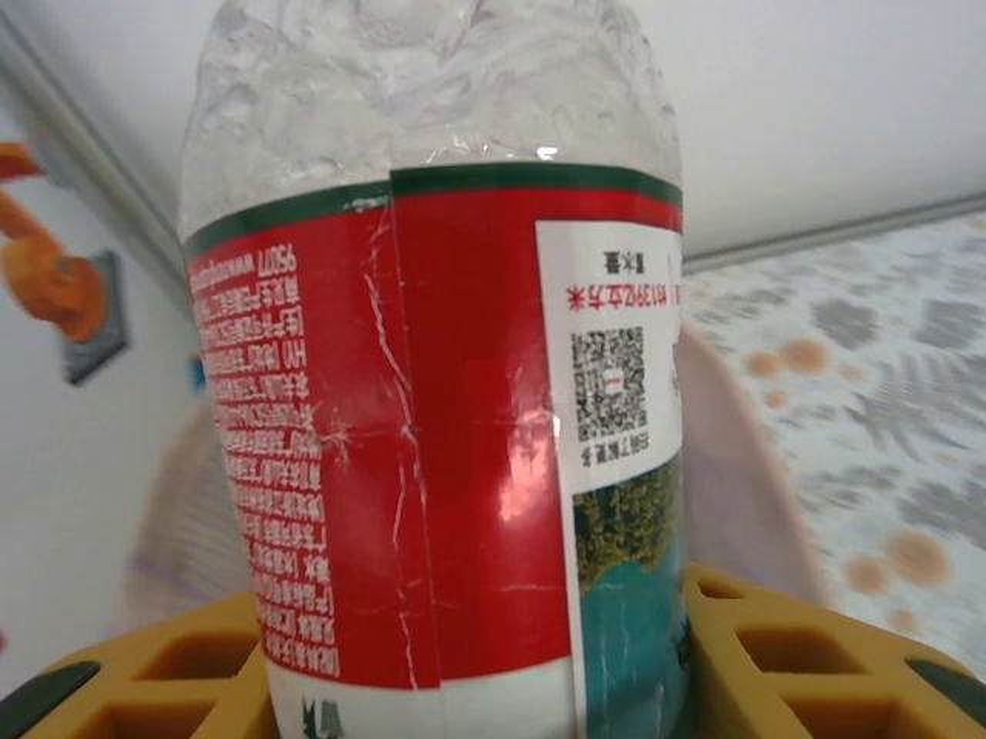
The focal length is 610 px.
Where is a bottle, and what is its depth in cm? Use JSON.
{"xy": [429, 219], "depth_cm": 5.1}
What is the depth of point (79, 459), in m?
0.396
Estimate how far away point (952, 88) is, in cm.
56.6
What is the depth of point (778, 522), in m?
0.212
